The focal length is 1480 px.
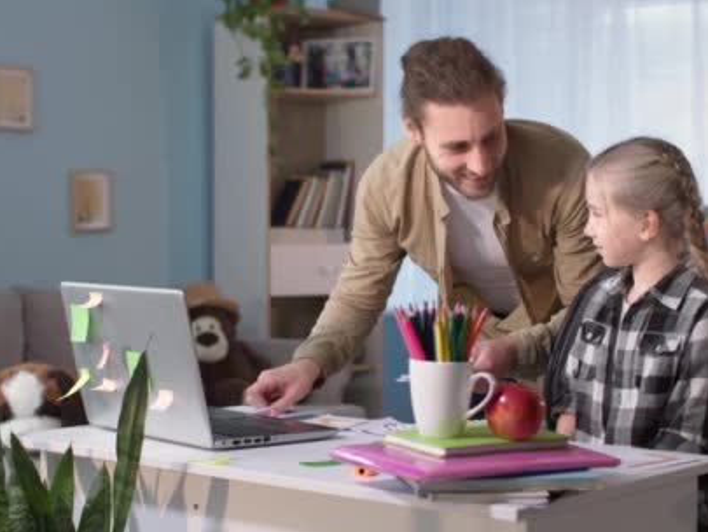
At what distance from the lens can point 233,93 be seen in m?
5.51

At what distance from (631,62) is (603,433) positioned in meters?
3.83

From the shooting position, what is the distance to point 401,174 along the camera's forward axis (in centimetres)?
279

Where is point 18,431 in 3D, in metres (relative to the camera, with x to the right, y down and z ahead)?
(-0.87, 0.43, 3.86)

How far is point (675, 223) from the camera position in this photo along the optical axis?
2299mm

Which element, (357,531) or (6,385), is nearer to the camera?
(357,531)

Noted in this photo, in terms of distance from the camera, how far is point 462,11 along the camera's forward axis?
20.4ft

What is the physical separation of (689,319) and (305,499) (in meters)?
0.65

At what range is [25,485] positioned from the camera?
80.7 inches

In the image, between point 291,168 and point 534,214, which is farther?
point 291,168

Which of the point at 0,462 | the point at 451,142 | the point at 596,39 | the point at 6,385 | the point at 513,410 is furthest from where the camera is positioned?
the point at 596,39

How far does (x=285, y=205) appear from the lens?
18.4ft

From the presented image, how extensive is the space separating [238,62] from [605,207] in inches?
128

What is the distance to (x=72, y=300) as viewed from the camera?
87.0 inches

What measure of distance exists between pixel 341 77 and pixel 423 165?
2934 millimetres

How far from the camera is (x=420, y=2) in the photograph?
6.27 m

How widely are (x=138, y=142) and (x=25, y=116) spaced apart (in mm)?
559

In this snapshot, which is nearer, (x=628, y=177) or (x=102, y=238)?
(x=628, y=177)

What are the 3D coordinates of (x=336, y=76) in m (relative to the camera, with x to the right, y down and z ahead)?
(-0.07, -0.73, 5.67)

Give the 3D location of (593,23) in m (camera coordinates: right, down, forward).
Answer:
(0.97, -0.98, 5.94)

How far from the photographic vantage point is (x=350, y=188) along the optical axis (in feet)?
18.8

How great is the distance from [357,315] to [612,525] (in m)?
1.09

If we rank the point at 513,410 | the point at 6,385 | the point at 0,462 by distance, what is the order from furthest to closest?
1. the point at 6,385
2. the point at 0,462
3. the point at 513,410
